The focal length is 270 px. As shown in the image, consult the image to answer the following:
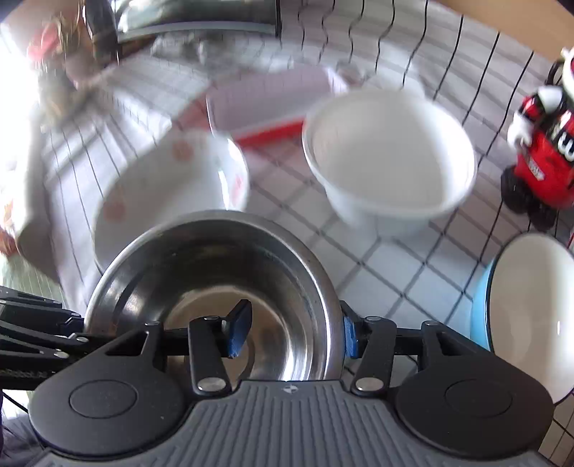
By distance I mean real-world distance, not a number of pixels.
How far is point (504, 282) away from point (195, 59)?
2.104 ft

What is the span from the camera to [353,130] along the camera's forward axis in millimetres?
250

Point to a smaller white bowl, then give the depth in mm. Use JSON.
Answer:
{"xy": [387, 162], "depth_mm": 252}

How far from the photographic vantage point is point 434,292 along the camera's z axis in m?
0.221

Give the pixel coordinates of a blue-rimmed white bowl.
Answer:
(531, 316)

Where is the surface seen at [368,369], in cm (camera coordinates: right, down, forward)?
(2.0, 3.2, 6.2)

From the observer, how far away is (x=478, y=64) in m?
0.222

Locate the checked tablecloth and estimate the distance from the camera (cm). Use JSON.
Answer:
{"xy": [377, 273], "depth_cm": 23.5}

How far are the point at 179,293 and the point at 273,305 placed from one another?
61mm

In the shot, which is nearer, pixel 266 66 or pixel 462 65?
pixel 462 65

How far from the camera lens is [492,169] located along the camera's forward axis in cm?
26.9

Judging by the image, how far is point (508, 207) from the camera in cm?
24.1

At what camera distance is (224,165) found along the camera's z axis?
0.928 ft

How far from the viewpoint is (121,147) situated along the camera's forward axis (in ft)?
1.184

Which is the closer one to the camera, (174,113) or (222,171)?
(222,171)

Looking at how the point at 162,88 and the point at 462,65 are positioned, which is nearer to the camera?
the point at 462,65

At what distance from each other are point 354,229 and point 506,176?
0.201m

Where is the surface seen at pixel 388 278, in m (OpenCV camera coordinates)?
(0.088, 0.032, 0.232)

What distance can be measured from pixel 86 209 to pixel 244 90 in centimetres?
29.3

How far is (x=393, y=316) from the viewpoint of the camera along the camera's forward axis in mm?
216
